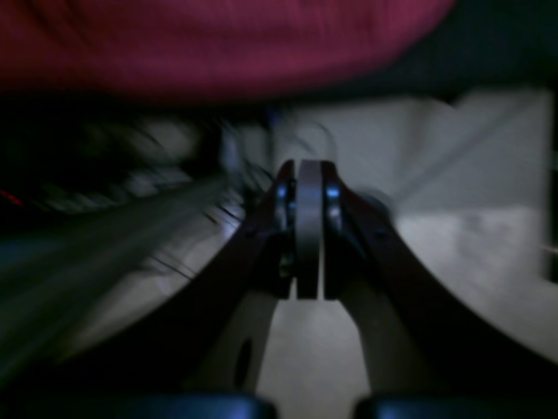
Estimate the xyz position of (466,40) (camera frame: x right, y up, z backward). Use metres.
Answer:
(0.103, 0.093, -0.164)

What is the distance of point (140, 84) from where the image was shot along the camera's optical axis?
18.0 cm

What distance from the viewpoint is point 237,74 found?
17.4 centimetres

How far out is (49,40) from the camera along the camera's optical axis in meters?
0.166

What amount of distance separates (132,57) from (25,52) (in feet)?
0.163

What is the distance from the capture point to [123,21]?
158 millimetres

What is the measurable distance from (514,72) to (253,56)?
0.147m

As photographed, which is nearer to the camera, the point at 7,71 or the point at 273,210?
the point at 273,210

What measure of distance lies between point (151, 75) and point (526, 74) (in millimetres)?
209

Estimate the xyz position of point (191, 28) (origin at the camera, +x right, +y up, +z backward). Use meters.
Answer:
(-0.042, 0.088, -0.160)

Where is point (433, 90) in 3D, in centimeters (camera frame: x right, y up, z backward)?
(9.2, 7.1, -18.0)

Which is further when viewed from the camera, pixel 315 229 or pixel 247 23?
pixel 247 23

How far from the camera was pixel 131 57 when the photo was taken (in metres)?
0.170

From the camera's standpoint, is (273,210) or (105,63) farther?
(105,63)

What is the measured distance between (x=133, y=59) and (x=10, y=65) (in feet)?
0.195

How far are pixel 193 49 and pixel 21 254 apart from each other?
0.155 meters

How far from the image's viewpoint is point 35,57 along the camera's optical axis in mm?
170

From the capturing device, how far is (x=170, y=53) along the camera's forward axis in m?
0.169

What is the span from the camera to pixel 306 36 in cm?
16.3

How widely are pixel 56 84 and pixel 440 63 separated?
8.18 inches

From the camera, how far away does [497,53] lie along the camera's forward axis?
0.165 metres
